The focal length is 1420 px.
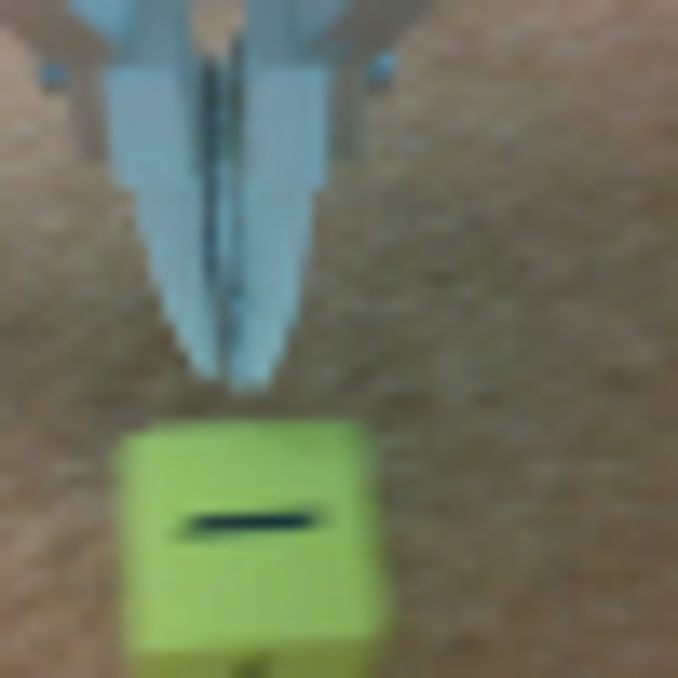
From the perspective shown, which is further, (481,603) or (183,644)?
(481,603)

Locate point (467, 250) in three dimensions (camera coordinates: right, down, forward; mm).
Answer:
(25, -17, 279)

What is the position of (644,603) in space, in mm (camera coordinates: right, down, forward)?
(51, 45, 245)

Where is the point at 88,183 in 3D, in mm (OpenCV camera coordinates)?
(-49, -30, 276)

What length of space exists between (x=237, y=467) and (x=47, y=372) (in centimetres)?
5.9

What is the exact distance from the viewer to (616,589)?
0.806 feet

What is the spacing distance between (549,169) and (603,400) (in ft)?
0.18

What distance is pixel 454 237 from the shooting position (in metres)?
0.28

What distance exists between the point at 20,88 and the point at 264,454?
0.375 feet

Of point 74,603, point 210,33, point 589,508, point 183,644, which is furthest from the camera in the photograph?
point 210,33

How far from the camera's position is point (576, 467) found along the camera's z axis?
0.26m

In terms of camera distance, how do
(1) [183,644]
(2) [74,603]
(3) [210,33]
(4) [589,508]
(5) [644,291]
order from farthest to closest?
(3) [210,33]
(5) [644,291]
(4) [589,508]
(2) [74,603]
(1) [183,644]

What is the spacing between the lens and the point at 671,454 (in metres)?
0.26

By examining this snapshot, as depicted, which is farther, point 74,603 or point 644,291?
point 644,291

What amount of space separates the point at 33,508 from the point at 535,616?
86mm

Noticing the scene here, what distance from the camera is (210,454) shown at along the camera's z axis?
0.686 ft

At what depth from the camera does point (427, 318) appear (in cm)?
27.0

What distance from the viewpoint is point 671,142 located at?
30.0 centimetres

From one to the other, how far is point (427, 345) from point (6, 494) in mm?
81

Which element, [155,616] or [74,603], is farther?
[74,603]

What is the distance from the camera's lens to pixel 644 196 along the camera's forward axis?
29.2cm

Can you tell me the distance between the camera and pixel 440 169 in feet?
0.95

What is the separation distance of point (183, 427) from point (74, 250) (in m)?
0.04
